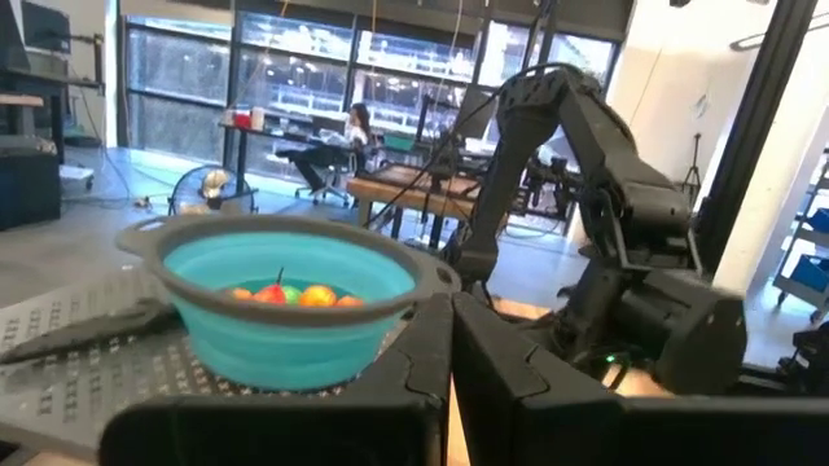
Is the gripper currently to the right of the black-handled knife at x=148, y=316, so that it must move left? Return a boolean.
True
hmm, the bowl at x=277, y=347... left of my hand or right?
left
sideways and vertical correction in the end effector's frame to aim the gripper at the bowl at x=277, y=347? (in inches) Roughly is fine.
left: 4, down: 4
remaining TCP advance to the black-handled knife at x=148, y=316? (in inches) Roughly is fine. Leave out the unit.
7
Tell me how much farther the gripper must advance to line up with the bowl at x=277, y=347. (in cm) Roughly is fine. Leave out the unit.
12
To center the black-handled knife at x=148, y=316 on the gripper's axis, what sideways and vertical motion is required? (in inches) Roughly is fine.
left: 9, down: 4
